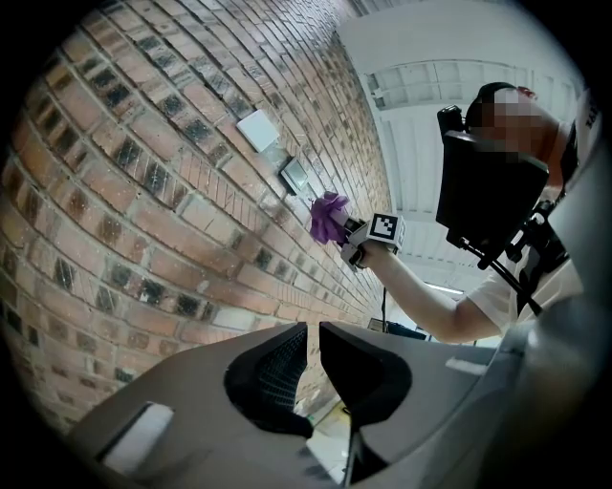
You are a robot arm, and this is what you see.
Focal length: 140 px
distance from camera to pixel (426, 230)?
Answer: 1959 millimetres
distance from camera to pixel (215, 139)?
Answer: 232 millimetres
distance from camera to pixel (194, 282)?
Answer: 252 millimetres
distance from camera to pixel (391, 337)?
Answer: 71 millimetres
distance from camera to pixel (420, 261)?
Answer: 2624 millimetres
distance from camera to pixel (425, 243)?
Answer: 2199 millimetres
